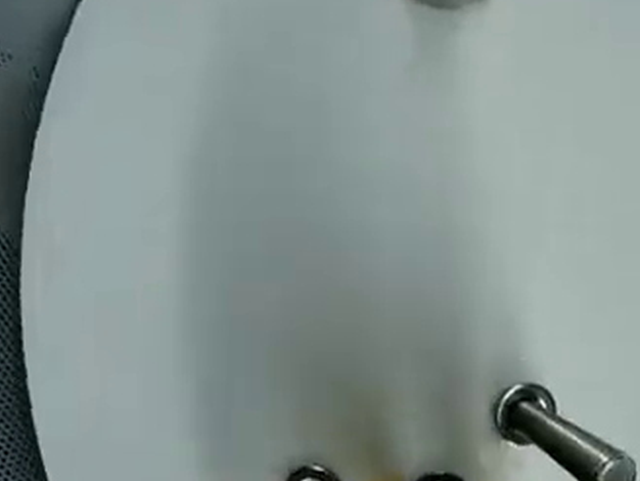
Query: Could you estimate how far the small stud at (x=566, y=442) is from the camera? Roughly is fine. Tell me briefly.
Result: The depth is 7 cm.
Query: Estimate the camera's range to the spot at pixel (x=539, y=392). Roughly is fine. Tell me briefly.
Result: Around 11 cm.
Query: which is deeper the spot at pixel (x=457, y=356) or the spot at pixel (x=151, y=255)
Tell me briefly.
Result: Probably the spot at pixel (x=151, y=255).
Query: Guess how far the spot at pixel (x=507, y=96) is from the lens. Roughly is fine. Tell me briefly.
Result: Around 13 cm.
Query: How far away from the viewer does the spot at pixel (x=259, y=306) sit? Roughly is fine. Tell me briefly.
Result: About 13 cm.
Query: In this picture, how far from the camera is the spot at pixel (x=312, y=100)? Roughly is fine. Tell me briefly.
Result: The depth is 14 cm.
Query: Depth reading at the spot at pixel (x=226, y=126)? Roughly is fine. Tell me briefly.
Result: 14 cm.
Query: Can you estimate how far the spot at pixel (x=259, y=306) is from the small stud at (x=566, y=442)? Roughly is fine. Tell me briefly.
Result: About 9 cm apart.
